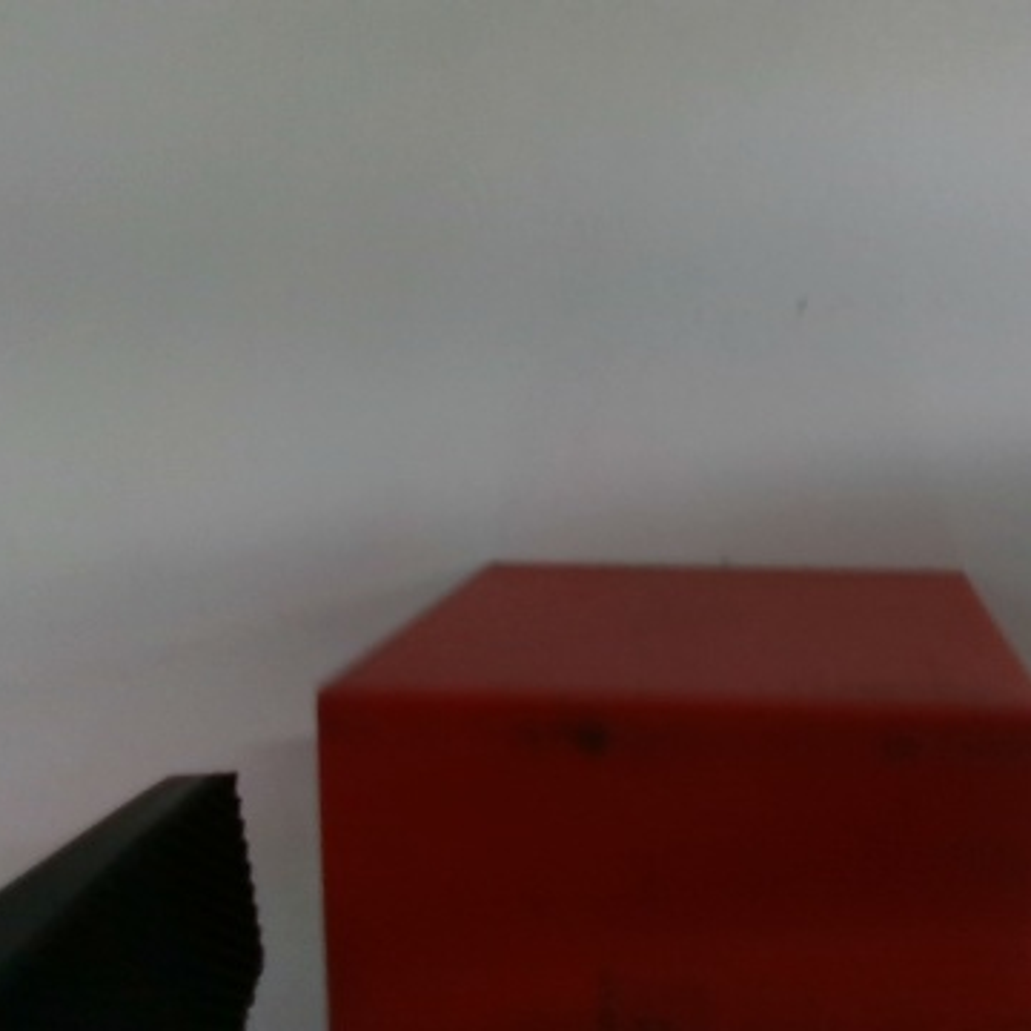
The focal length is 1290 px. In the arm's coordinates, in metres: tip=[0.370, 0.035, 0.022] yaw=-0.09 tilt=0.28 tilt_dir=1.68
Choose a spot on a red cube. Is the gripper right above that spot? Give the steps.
Red cube: at (685, 789)
Where the gripper would land: (730, 871)
Gap right in the picture ≈ -0.003 m
Gap up in the picture ≈ 0.014 m
Picture right, in the arm's axes = (cos(yaw), sin(yaw)) = (cos(-0.09), sin(-0.09)) = (0.996, -0.090)
Picture up, in the arm's axes = (-sin(yaw), cos(yaw)) = (0.090, 0.996)
Move = gap right * picture right + gap up * picture up = -0.003 * (0.996, -0.090) + 0.014 * (0.090, 0.996) = (-0.002, 0.014) m
Target = tip + move = (0.370, 0.035) + (-0.002, 0.014) = (0.368, 0.049) m
Length of the move = sqrt((-0.002)^2 + 0.014^2) = 0.014 m
Lined up (within 0.02 m)? 0.014 < 0.02, so yes
